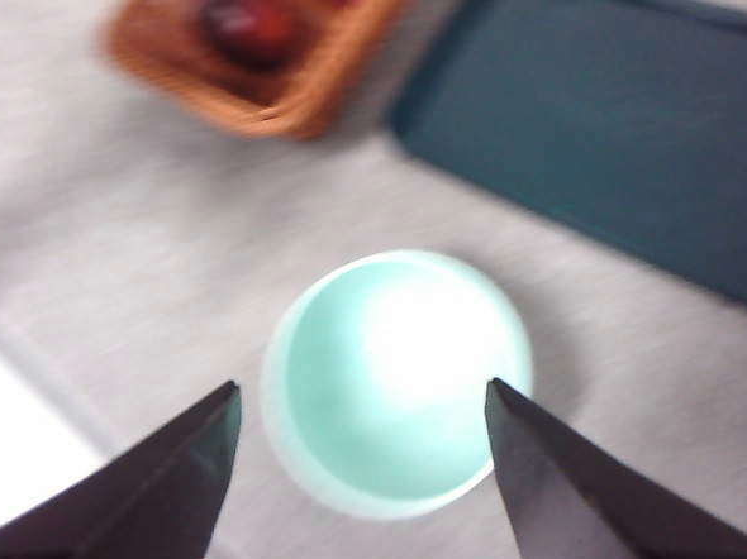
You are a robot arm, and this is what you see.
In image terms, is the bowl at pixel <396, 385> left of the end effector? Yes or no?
No.
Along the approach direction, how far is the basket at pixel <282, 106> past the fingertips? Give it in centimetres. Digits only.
23.3
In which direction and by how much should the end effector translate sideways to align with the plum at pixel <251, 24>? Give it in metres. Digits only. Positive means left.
0.074
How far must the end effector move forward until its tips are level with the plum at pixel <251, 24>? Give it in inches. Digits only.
12.1
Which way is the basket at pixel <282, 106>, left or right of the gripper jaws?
left
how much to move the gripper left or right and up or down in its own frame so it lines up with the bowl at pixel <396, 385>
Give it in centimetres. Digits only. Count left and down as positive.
[-1.8, 10.3]
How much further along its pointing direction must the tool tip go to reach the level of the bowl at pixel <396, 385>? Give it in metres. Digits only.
0.161
